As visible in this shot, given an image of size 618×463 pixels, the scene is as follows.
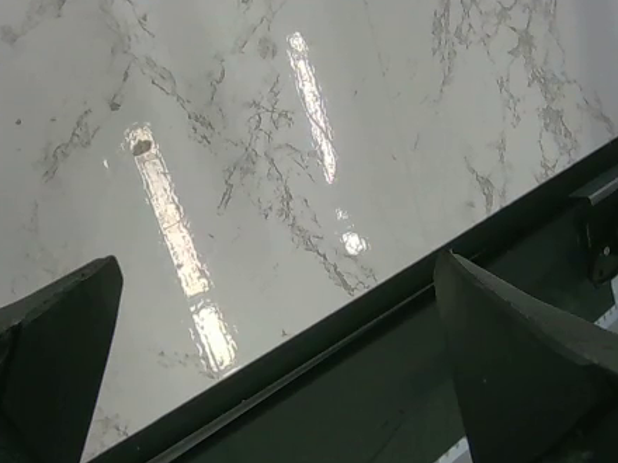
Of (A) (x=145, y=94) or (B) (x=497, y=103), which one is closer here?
(A) (x=145, y=94)

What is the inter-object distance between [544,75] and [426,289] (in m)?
0.206

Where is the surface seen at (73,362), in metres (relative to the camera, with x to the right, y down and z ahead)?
(-0.049, 0.027, 0.114)

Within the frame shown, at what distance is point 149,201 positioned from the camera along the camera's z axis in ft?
0.922

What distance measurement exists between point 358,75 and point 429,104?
65 millimetres

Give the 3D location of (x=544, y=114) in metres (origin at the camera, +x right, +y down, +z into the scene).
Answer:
(0.194, -0.097, 0.457)

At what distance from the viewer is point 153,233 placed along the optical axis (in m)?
0.285

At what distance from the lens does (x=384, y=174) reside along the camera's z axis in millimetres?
368

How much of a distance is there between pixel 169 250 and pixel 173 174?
0.132ft

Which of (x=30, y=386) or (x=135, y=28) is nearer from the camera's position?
(x=30, y=386)

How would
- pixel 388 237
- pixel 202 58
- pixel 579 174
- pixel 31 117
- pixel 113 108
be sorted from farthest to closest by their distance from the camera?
pixel 579 174 → pixel 388 237 → pixel 202 58 → pixel 113 108 → pixel 31 117

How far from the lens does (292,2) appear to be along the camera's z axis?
314 millimetres

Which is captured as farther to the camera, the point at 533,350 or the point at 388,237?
the point at 388,237

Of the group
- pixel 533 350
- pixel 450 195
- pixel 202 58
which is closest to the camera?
pixel 533 350

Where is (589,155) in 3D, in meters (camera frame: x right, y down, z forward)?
(0.255, -0.070, 0.509)

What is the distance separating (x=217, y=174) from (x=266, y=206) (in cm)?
3.7

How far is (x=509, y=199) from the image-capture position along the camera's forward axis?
44.3 centimetres

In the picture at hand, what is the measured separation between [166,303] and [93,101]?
0.111 metres

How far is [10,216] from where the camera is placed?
24.5 cm

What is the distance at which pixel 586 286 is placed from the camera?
50.9 cm

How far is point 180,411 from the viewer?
0.307 metres

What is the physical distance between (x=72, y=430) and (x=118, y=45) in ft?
0.670

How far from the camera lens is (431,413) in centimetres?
41.2
